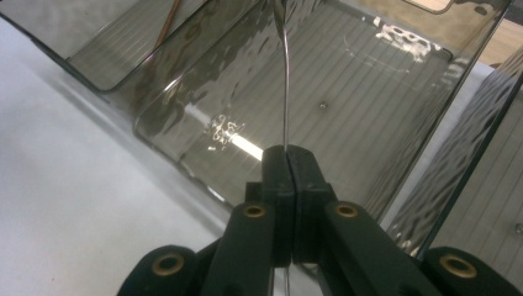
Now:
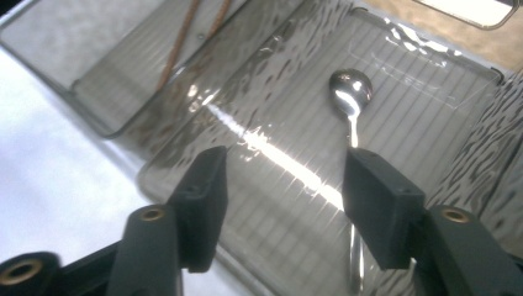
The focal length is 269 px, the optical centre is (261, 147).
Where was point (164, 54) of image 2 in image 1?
[154, 36]
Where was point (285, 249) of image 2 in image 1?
hidden
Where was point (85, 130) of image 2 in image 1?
[77, 103]
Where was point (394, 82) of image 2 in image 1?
[361, 60]
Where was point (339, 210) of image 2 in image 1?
hidden
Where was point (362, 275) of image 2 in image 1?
hidden
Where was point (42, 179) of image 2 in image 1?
[34, 148]
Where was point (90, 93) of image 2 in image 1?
[82, 69]
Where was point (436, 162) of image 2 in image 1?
[397, 126]
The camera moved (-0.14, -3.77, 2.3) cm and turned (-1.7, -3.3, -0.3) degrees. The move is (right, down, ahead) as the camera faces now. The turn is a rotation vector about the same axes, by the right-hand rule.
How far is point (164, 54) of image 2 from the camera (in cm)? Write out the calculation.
In image 1: (154, 36)
Lens distortion: small
With the camera's turn undone = (154, 36) rotated by (1.7, 3.3, 0.3) degrees = (171, 28)
Parallax in y = 28 - 54 = -26 px
Pixels from centre = 28 - 147 = -119 px
Depth = (focal length × move down - pixels from centre × move ahead) / parallax = (269 × (-3.77) - (-119) × 2.3) / (-26) = (-1014.13 - (-273.7)) / (-26) = -740.43 / (-26) = 28.5 cm
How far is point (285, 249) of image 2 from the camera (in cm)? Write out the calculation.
In image 1: hidden, so can't triangulate
Depth ≈ 20.0 cm
